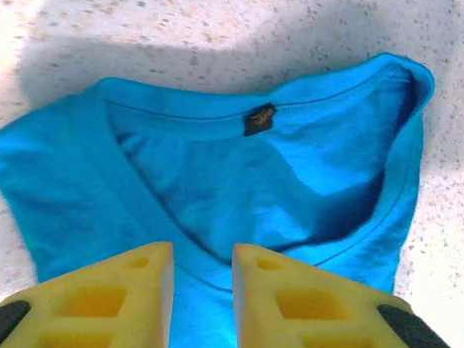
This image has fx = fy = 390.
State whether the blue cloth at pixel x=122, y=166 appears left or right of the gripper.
left
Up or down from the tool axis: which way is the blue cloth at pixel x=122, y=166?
down
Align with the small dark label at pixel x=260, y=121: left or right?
right
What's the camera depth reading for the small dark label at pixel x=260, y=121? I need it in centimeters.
19.2 centimetres
